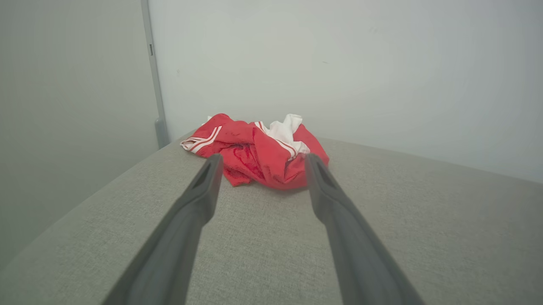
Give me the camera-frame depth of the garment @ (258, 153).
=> approximately 30.4 centimeters
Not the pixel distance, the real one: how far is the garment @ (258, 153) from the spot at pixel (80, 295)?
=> approximately 24.1 centimeters
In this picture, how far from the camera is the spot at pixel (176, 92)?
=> approximately 82.0 centimeters
